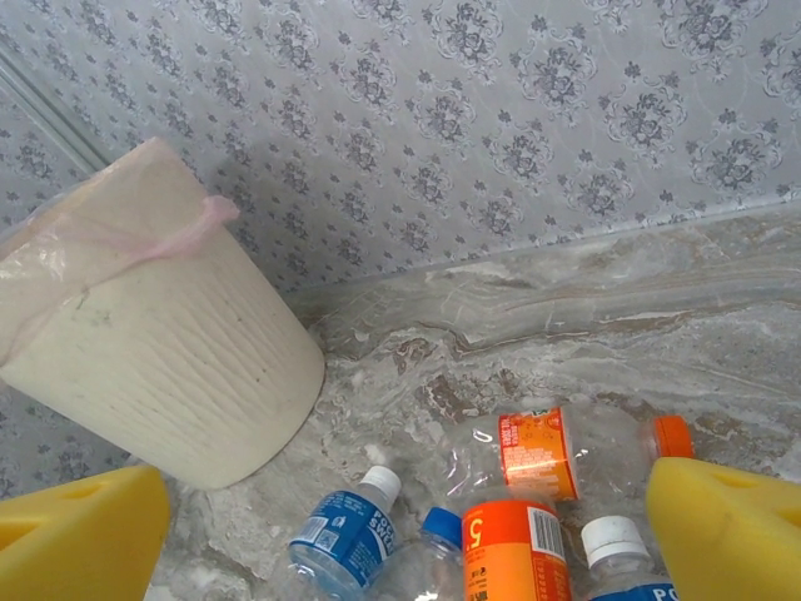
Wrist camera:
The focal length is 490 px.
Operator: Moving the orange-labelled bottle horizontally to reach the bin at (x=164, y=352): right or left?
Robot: left
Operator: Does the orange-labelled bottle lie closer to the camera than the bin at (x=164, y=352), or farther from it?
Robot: closer
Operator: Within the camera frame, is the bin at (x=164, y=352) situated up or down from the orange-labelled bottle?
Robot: up
